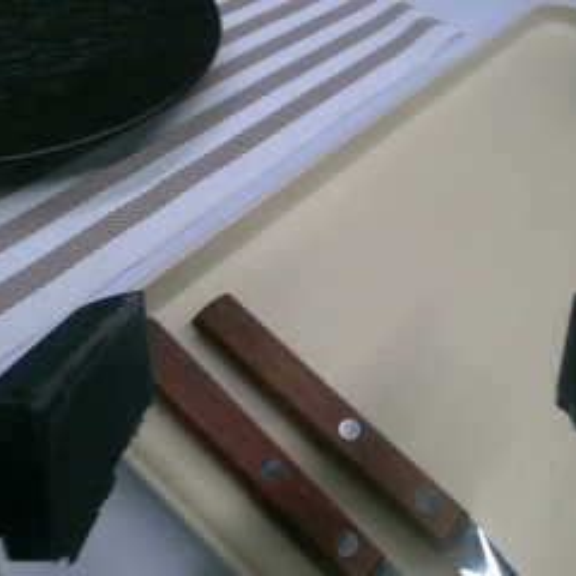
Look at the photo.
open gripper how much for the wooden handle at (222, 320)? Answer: 0.5 inches
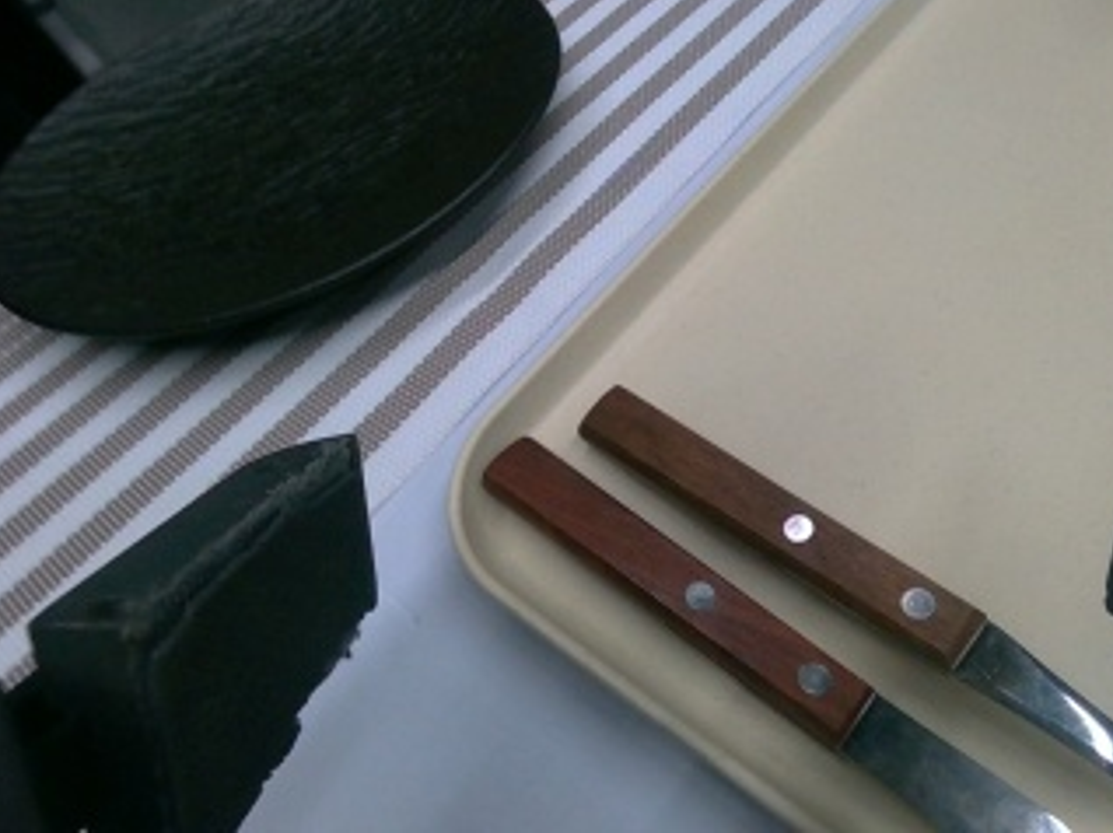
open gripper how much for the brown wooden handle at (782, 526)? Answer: 0.5 inches
